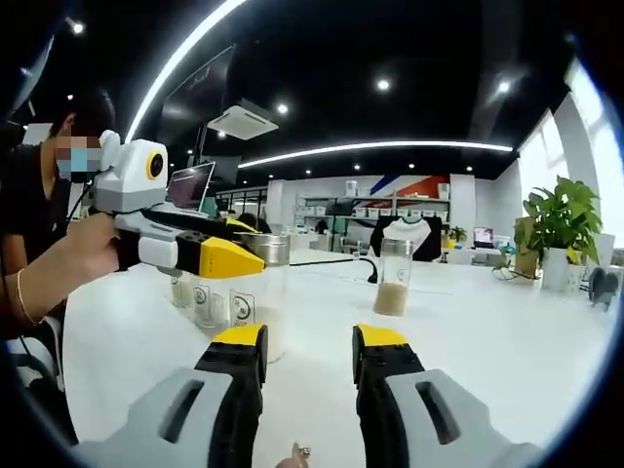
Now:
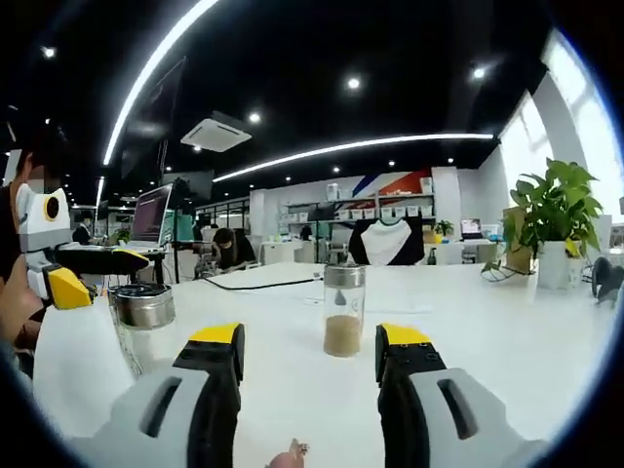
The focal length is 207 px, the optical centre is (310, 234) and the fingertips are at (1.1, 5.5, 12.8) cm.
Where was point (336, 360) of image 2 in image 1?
[385, 319]
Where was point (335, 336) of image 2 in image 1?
[386, 297]
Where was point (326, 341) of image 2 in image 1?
[376, 303]
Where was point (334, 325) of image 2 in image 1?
[385, 288]
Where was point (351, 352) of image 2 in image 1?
[398, 313]
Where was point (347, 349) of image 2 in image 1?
[395, 309]
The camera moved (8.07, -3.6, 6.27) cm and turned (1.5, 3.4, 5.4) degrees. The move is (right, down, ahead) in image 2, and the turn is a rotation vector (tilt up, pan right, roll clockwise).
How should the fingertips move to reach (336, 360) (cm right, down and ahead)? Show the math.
Match in image 1: (385, 319)
Lens distortion: too large to triangulate
Estimated depth: about 23.0 cm
Right of the camera: about 3.4 cm
Down from the camera: about 16.4 cm
From the fingertips = (right, down, depth) - fingertips = (3.4, 16.4, 23.0) - (1.1, 5.5, 12.8) = (2.3, 10.9, 10.2) cm
Between the fingers? no
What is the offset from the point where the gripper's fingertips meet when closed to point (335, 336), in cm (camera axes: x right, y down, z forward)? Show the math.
Match in image 1: (386, 297)
Lens distortion: too large to triangulate
Estimated depth: about 24.3 cm
Right of the camera: about 3.3 cm
Down from the camera: about 13.4 cm
From the fingertips = (right, down, depth) - fingertips = (3.3, 13.4, 24.3) - (1.1, 5.5, 12.8) = (2.2, 7.9, 11.5) cm
Between the fingers? no
